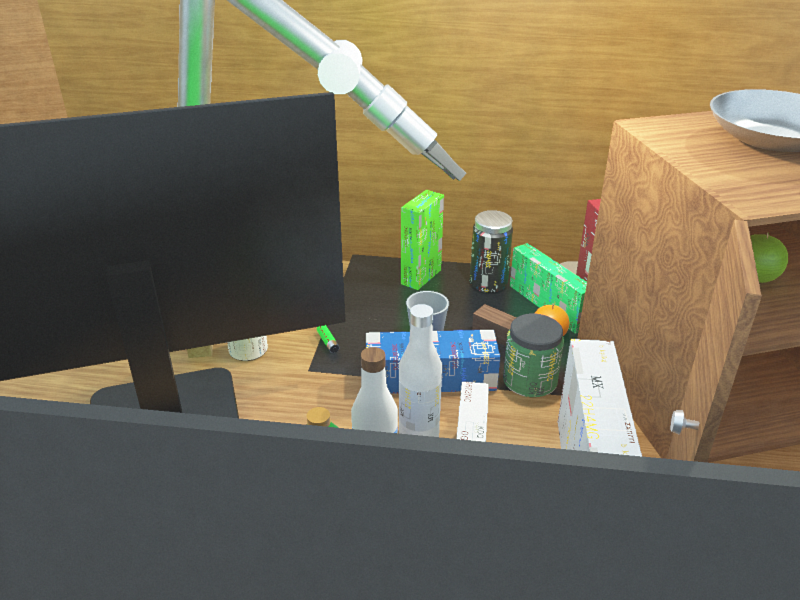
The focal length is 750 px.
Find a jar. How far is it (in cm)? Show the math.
Pixel: (533, 355)
Opposite edges: (529, 396), (538, 314)
Apparent span = sqrt((538 - 529)^2 + (396 - 314)^2) = 82 px
Actual span: about 13.1 cm
Depth = focal length * actual span / apparent span = 750 * 13.1 / 82 = 119.8 cm
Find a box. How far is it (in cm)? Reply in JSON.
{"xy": [421, 239], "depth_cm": 140.2}
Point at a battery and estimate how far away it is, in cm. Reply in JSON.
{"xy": [328, 339], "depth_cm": 129.9}
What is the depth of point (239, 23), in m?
1.556
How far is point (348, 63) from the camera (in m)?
1.133
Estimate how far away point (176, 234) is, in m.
1.005
